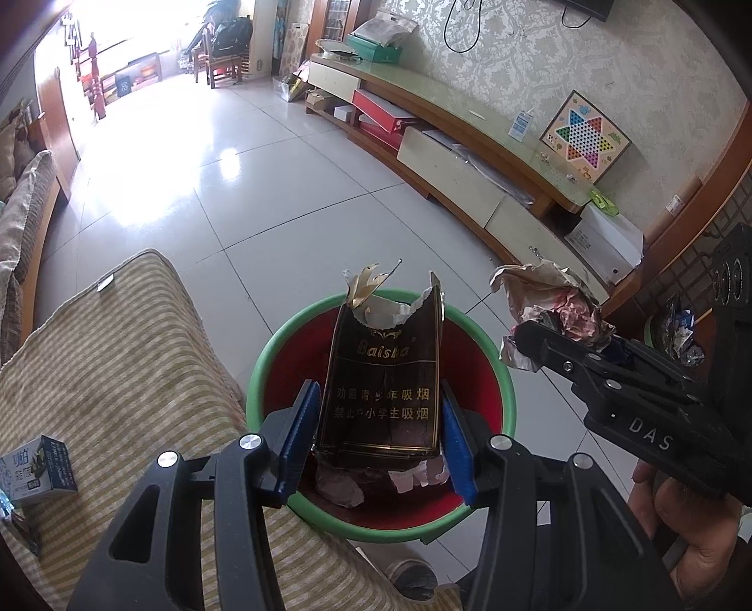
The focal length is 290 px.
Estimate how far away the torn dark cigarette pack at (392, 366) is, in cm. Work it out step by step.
True span: about 4.2 cm
Opposite edges: (328, 364), (439, 368)
Span in the image = sqrt((439 - 328)^2 + (368 - 364)^2) = 111 px
Depth = focal length * true span / span in the image = 290 * 4.2 / 111 = 11.0 cm
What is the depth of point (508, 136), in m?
0.776
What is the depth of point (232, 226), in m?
0.846
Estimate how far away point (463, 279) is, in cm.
91.9
